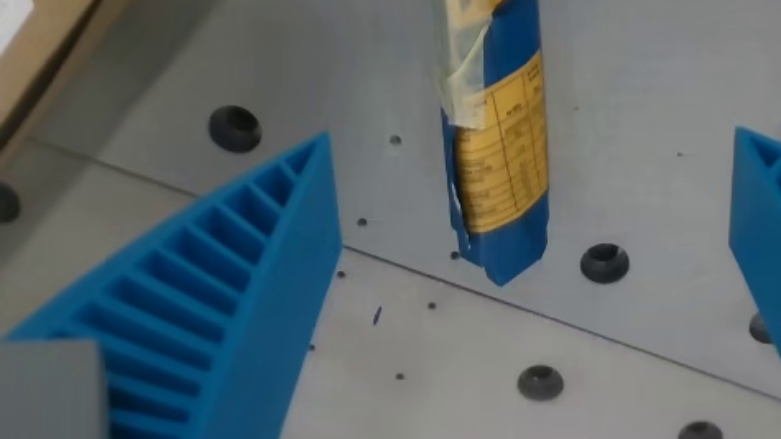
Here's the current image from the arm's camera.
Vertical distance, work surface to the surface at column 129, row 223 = 0 mm.
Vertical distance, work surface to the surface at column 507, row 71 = 29 mm.
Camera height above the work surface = 313 mm.
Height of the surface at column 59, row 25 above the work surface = 62 mm.
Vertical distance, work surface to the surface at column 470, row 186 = 37 mm.
